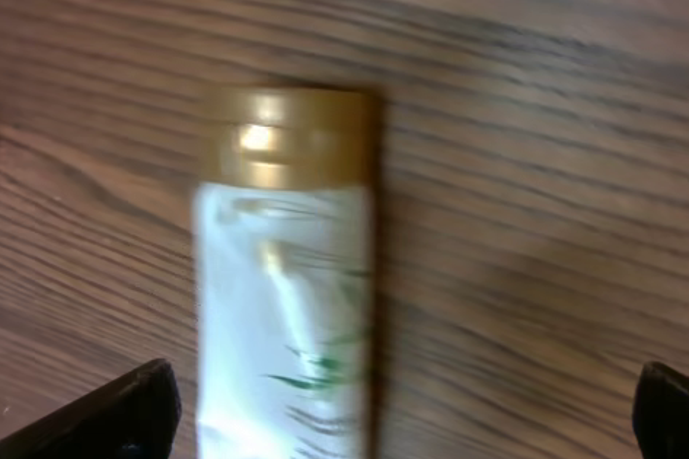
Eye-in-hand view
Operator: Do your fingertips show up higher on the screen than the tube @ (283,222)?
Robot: No.
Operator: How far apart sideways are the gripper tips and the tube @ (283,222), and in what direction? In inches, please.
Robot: Roughly 1.4 inches left.
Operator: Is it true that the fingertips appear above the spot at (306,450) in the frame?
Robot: Yes.
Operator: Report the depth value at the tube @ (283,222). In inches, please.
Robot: Approximately 5.5 inches.
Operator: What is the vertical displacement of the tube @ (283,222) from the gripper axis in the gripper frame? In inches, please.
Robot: Looks like 0.4 inches up.
